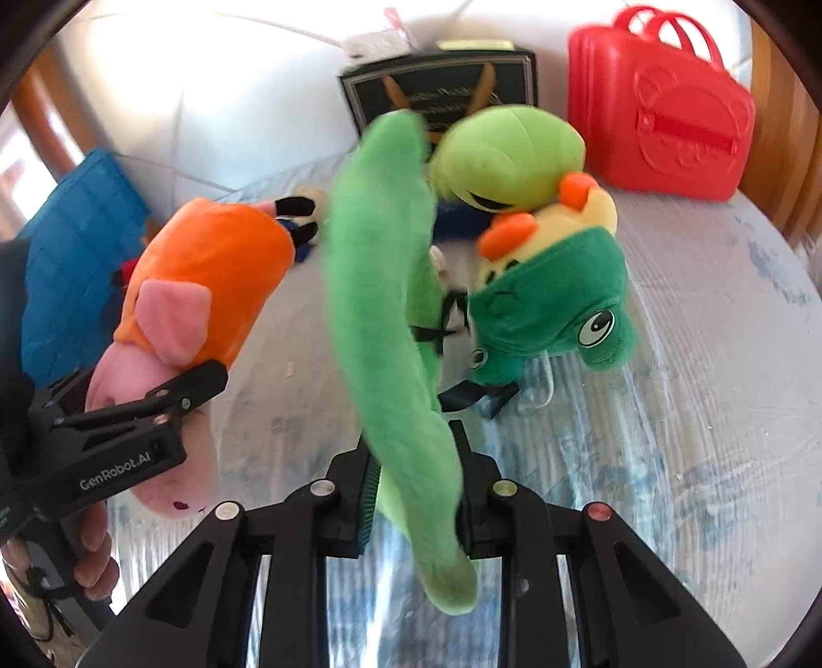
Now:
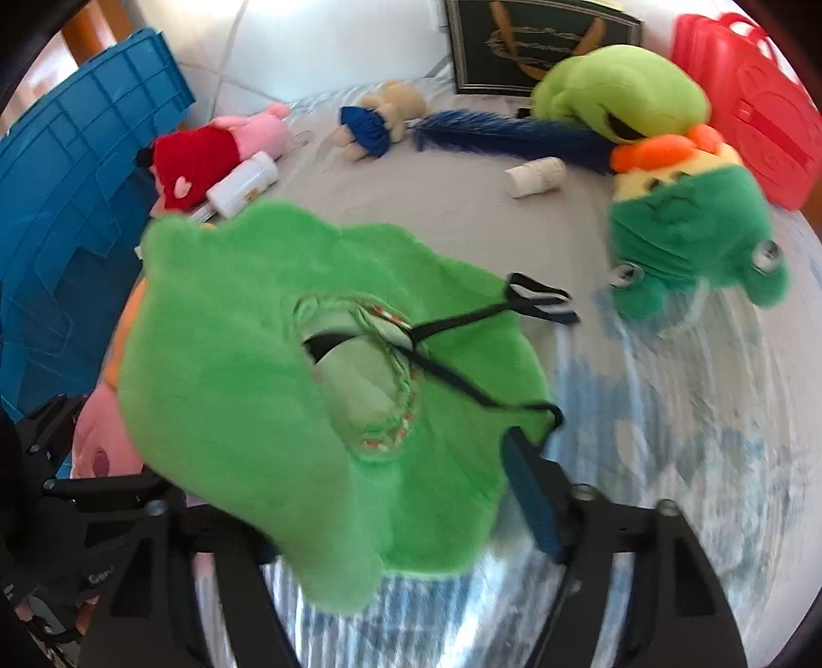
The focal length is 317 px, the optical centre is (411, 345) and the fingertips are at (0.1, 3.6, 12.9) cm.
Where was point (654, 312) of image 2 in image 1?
[511, 381]
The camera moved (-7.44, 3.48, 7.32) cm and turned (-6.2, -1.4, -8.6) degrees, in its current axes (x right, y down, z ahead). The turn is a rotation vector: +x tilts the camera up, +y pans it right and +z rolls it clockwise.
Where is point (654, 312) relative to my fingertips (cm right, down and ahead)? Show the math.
Same point in image 1: (511, 381)
Lens distortion: too large to triangulate
Depth by eye: about 15.6 cm
Right of the camera: about 15.3 cm
Down from the camera: about -2.1 cm
From the fingertips = (right, down, depth) - fingertips = (15.3, -2.1, 15.6) - (0.1, 3.6, 12.9) = (15.2, -5.7, 2.7) cm
Between the fingers? no
